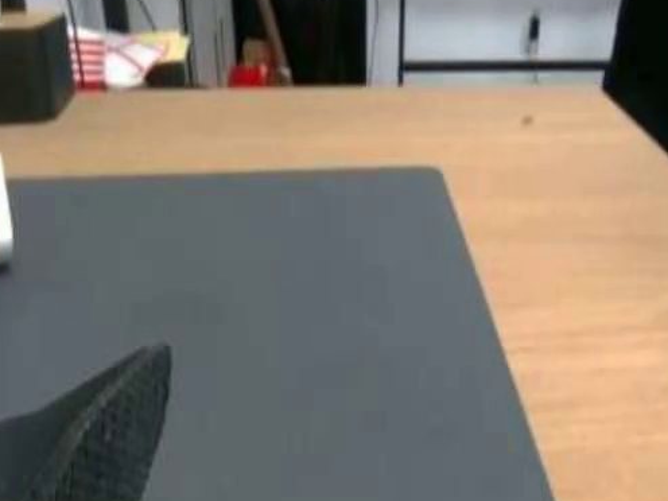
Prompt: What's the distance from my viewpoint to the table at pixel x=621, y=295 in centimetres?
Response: 41.9

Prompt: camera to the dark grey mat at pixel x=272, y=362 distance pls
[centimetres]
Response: 38.0

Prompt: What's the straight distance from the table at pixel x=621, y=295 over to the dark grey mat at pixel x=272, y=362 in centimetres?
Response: 23.1

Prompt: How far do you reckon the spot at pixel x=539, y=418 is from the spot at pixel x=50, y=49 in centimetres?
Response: 62.0

